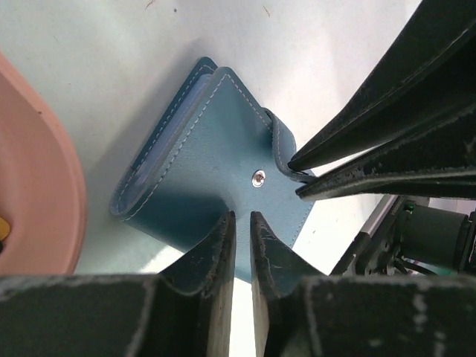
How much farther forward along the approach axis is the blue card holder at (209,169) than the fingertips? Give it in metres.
0.006 m
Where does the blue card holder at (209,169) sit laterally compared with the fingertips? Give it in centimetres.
left 1.3 cm
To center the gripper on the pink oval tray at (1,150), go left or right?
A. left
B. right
A
